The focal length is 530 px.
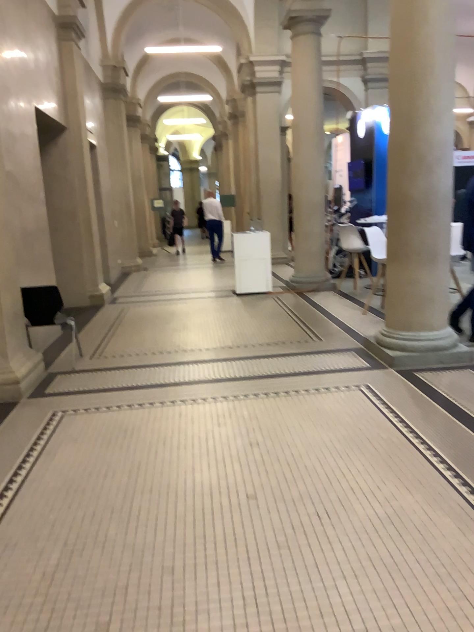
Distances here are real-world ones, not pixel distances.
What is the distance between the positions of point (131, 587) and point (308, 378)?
2620 mm

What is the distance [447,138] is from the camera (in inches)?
168

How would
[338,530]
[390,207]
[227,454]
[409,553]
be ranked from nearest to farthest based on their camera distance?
[409,553] < [338,530] < [227,454] < [390,207]

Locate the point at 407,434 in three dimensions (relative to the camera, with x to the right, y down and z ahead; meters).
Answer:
(1.06, 0.78, 3.25)

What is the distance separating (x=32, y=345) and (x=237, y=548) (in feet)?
9.98

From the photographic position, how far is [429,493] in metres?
2.59

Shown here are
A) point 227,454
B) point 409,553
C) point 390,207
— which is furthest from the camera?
point 390,207

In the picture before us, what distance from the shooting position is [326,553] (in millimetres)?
2203

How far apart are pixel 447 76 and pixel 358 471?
3.22 m

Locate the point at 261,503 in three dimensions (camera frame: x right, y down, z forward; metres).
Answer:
(0.13, 0.96, 2.60)

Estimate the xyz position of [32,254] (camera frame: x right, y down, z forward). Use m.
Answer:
(-1.84, -0.49, 4.75)

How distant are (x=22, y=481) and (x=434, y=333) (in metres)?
3.40

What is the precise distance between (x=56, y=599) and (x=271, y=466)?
1.32m

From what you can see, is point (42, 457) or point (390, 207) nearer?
point (42, 457)

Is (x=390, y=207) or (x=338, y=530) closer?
(x=338, y=530)

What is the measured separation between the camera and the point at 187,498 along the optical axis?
2.67 m

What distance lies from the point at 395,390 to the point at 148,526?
2282 millimetres

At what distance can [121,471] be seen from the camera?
9.79 ft

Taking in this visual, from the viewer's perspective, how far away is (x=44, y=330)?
477 centimetres

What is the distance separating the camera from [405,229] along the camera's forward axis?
4.45m

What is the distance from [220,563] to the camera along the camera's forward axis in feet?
7.14

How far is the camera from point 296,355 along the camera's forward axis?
4.90m

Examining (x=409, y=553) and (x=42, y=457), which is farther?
(x=42, y=457)
